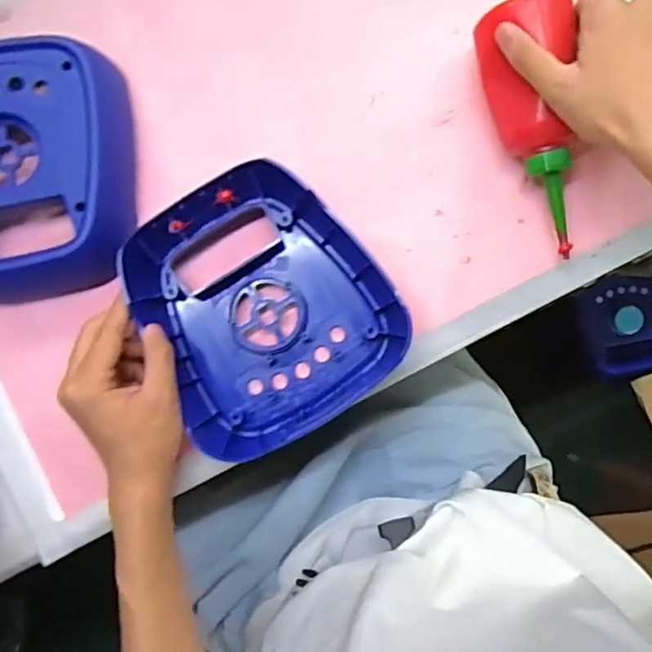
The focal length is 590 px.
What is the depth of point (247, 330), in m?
0.40
